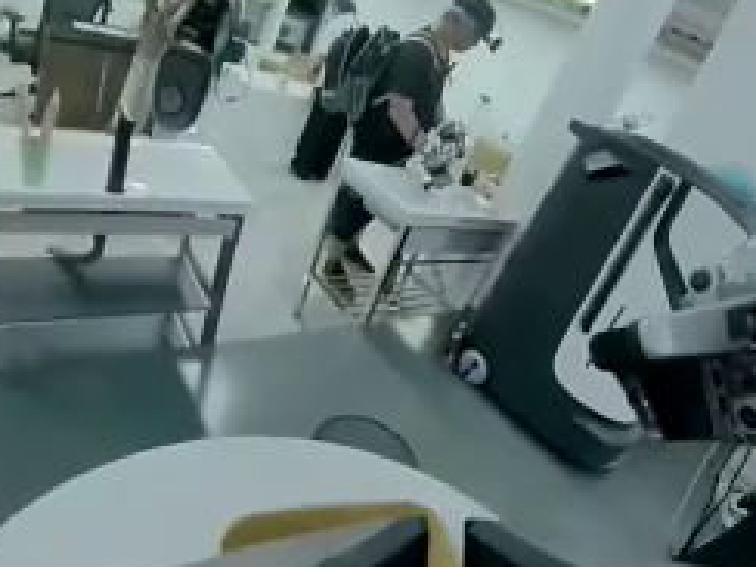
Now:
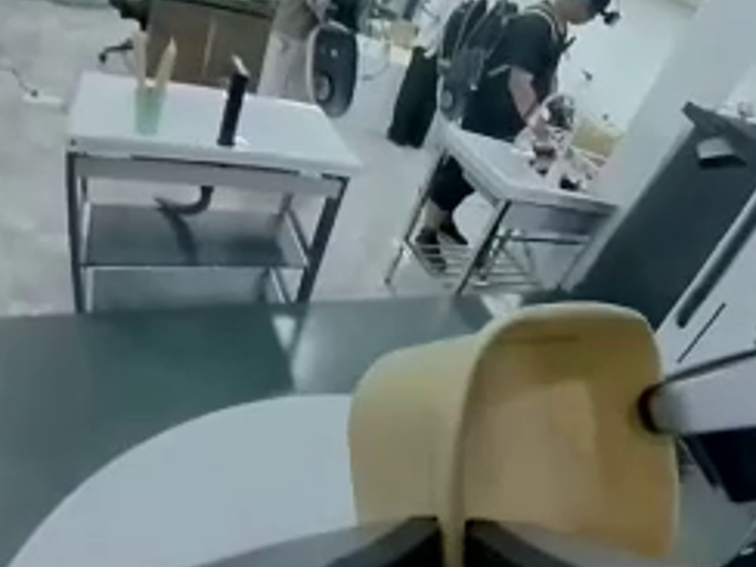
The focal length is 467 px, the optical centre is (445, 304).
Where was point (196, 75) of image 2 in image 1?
[86, 121]
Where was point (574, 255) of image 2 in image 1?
[480, 273]
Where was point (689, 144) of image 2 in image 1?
[576, 158]
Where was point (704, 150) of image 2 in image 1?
[592, 163]
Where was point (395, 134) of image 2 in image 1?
[298, 168]
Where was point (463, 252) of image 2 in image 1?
[370, 280]
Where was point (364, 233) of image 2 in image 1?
[268, 270]
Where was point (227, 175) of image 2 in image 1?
[120, 221]
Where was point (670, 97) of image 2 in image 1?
[557, 115]
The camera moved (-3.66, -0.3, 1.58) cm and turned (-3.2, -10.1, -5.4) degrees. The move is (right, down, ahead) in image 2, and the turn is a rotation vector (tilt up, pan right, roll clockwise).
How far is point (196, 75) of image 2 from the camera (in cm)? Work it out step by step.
Same point in image 1: (86, 121)
Lens distortion: too large to triangulate
Estimated depth ≈ 267.0 cm
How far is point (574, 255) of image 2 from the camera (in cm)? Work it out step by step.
Same point in image 1: (480, 273)
Lens distortion: small
Without the rotation = (480, 273) rotated by (3.2, 10.1, 5.4) degrees = (569, 253)
Shift in x = 569 − 574 = -5 px, too small to triangulate
Estimated depth ≈ 213.9 cm
